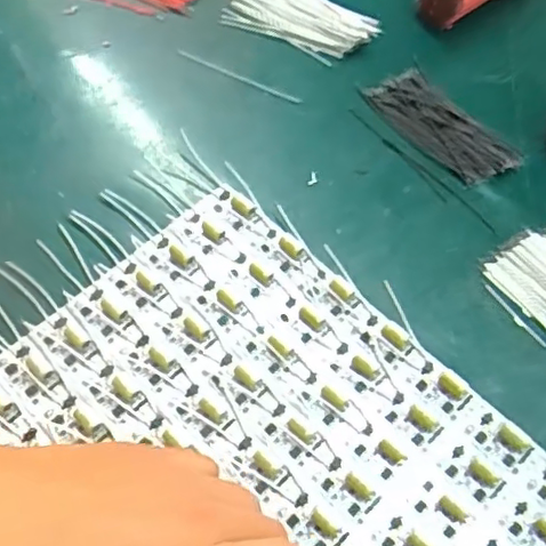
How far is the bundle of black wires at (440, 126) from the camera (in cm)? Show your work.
Edge pixels: (383, 80), (500, 176)
Actual size ~ 8.7 cm
Size in the image = sqrt((500 - 383)**2 + (176 - 80)**2) = 151 px
Focal length ~ 690 px
Depth = focal length * actual size / size in the image = 690 * 8.7 / 151 = 39.8 cm
